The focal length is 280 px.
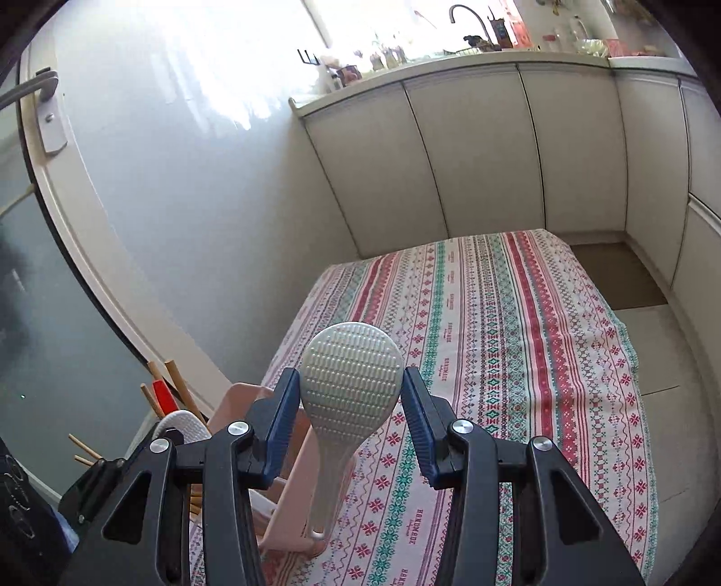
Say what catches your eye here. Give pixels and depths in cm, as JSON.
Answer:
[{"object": "bench", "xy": [517, 360], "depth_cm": 31.6}, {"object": "white rice paddle", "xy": [347, 383], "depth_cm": 11.6}]

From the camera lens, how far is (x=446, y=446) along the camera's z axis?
0.073m

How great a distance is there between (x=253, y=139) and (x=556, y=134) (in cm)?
96.7

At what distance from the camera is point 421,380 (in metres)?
0.107

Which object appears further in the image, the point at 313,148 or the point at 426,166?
the point at 313,148

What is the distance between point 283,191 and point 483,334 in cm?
69.2

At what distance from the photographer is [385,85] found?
697mm

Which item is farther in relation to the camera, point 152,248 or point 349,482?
point 152,248

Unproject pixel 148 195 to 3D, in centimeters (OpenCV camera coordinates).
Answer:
(-39.7, -21.2, 39.9)

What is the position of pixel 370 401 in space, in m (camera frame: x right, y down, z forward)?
(0.008, 0.042, 0.114)

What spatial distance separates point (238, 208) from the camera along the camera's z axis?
62.1 centimetres

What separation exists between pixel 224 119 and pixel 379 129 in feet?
1.704

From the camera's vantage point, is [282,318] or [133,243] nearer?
[133,243]

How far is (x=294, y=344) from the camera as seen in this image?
0.519 metres

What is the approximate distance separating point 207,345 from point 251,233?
0.307 meters

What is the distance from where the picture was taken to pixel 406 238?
1087 mm

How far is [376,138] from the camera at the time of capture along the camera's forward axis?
2.761 feet

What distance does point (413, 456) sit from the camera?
10.83 inches
